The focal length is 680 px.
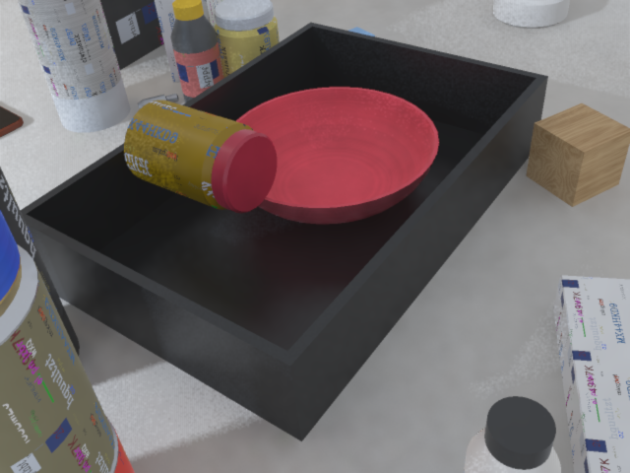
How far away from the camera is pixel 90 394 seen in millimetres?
277

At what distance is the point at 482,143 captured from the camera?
0.531m

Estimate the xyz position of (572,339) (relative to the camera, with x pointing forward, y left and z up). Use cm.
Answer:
(43.1, -16.2, -6.5)

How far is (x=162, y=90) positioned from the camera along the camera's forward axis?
0.795 m

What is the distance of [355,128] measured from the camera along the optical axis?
661mm

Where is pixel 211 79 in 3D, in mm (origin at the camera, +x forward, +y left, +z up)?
(734, 112, 169)

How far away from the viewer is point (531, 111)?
1.958ft

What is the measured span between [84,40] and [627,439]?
58.6cm

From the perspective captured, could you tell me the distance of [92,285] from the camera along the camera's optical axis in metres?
0.486

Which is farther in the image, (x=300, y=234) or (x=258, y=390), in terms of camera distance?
(x=300, y=234)

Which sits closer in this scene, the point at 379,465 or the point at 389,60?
the point at 379,465

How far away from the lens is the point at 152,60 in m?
0.857

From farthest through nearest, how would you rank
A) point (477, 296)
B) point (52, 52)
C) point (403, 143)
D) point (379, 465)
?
1. point (52, 52)
2. point (403, 143)
3. point (477, 296)
4. point (379, 465)

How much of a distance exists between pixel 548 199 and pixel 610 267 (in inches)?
3.59

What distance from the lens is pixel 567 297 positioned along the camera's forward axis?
45.8cm

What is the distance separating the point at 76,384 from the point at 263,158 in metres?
0.278

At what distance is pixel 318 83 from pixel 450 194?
0.313 meters
